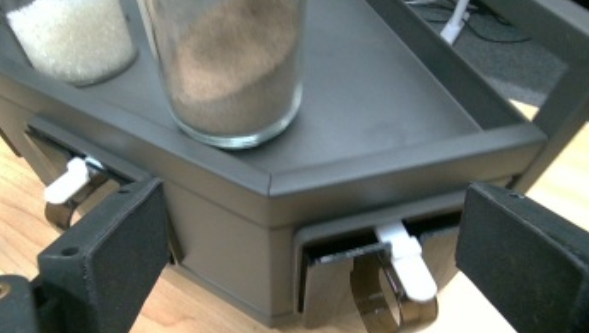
**Give me the range from the camera to the spot at x=260, y=99. [inches] Return JSON.**
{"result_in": 6.2}

**distance camera the drawer handle @ x=396, y=286
[inches] Return JSON.**
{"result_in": 4.7}

**How far back from the lens is the spot at x=425, y=291? [inches] Return JSON.**
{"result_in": 4.1}

**Let me know the depth of the spot at x=458, y=287. [inches] Return JSON.**
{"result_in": 7.8}

**How far would I have to move to get from the spot at x=425, y=291 to the drawer handle @ x=396, y=286 in a straight line? [inches] Return JSON.**
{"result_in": 0.6}

**the spot at x=410, y=257 or the spot at x=166, y=277 nearer to camera
Return JSON.**
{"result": "spot at x=410, y=257"}

**Looking at this photo, what's the depth of the spot at x=79, y=60? [inches] Return JSON.**
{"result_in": 7.9}

